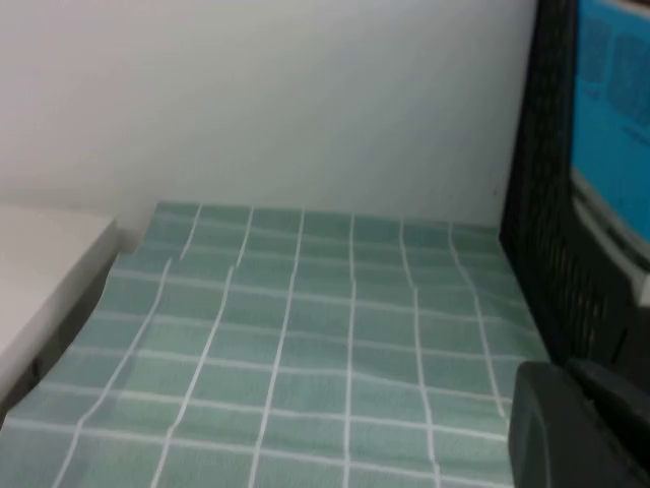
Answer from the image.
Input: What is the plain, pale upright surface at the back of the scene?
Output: a wall
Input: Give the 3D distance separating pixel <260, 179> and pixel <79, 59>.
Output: 20 centimetres.
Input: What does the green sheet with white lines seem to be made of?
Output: It seems to be made of fabric.
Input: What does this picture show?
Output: An empty flat surface covered with a green cloth with white grid lines, in front of a white wall, with a dark panel and something bright blue on the right.
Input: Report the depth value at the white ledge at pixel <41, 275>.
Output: 51 centimetres.
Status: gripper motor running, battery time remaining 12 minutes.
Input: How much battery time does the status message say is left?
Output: 12 minutes
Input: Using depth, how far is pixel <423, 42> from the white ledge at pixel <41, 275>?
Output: 39 centimetres.
